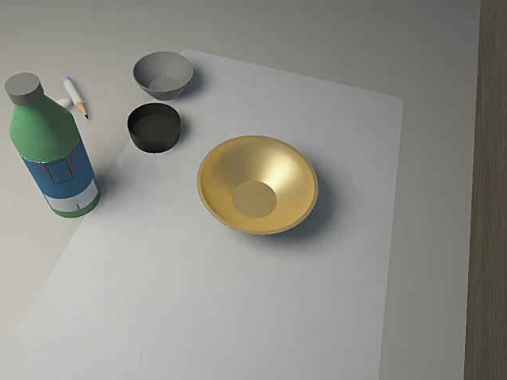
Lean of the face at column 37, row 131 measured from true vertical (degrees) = 27°
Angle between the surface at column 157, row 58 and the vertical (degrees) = 24°
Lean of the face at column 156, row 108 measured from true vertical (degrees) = 4°
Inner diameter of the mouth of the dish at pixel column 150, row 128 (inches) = 3 in
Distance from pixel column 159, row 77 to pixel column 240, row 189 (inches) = 10 in
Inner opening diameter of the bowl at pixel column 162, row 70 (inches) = 3 in
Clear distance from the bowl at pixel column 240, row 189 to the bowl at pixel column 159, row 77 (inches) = 5 in
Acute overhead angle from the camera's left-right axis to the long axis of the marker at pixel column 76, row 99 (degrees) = 57°
